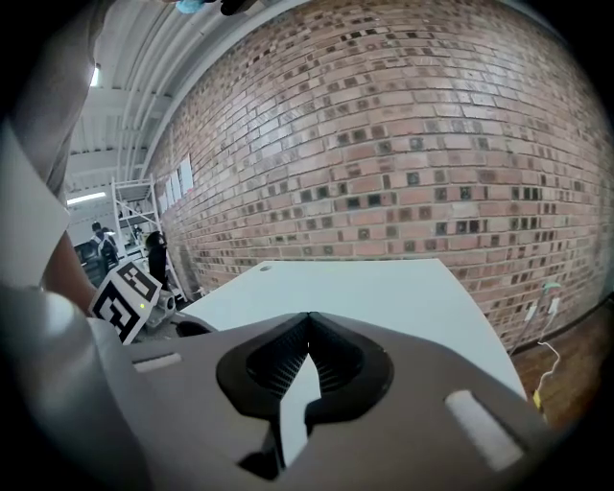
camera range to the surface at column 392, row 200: 45.0 centimetres
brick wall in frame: 1
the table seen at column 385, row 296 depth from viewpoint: 31.9 centimetres
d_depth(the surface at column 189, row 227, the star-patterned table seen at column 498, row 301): No star-patterned table in this image
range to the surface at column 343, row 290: 38.7 centimetres
